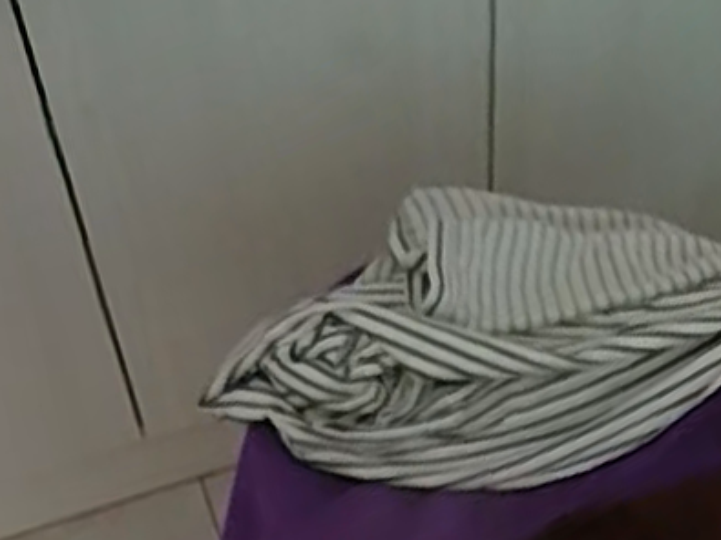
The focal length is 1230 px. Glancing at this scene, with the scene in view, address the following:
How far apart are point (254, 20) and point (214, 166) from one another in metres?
0.164

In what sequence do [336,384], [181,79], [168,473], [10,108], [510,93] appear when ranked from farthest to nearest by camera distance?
[168,473], [510,93], [181,79], [10,108], [336,384]

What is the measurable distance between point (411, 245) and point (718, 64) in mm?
518

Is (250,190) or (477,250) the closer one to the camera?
(477,250)

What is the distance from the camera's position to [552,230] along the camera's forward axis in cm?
77.8

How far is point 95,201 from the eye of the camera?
3.423ft

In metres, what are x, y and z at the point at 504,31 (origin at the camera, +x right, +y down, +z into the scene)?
(0.119, -0.197, 1.019)

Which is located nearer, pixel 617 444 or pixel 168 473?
pixel 617 444

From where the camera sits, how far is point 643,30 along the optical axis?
1096 mm

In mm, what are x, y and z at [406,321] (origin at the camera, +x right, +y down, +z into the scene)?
(26, 30, 712)

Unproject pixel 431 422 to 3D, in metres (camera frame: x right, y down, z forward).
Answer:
(0.041, 0.089, 0.714)

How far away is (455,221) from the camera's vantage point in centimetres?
75.9

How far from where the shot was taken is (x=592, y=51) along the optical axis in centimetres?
108.2

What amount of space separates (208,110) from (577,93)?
336 mm

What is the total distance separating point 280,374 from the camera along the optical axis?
2.328 ft

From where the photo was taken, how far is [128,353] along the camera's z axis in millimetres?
1170

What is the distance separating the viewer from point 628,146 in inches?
46.45

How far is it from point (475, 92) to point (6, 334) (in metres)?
0.477

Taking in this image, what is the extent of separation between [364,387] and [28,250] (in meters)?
0.445

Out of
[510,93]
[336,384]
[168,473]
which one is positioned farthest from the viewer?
[168,473]

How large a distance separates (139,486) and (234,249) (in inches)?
12.75

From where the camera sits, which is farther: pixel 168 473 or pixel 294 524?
pixel 168 473

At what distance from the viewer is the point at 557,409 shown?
72.1cm
